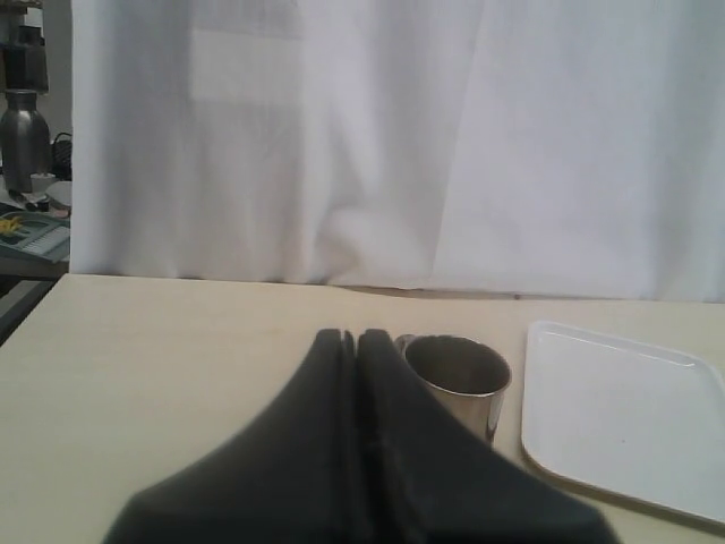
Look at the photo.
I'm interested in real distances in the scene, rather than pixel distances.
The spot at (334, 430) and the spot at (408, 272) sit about 0.626 metres from each other.
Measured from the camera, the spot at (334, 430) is 0.076 metres away.
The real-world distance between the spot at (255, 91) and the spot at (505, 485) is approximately 0.595 metres.
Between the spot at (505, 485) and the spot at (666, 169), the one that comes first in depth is the spot at (505, 485).
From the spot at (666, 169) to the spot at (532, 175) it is 0.175 metres.
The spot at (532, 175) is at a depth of 0.682 metres.
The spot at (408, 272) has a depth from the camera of 0.700 metres.
